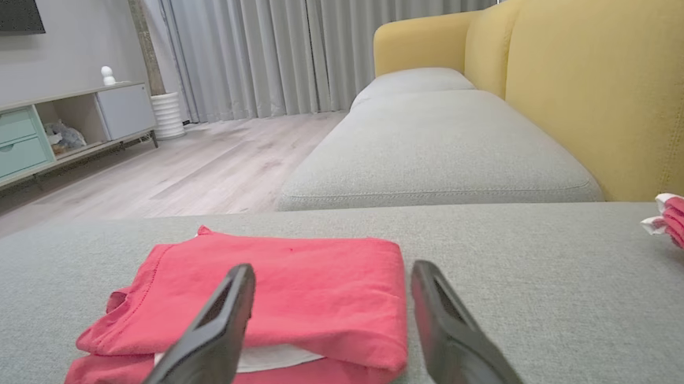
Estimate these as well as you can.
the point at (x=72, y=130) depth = 2.50 meters.
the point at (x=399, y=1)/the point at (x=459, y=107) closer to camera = The point at (x=459, y=107).
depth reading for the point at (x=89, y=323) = 0.29 meters.
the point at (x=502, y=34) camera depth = 1.57 meters.
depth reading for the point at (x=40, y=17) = 2.44 meters.
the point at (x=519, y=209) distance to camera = 0.44 meters.
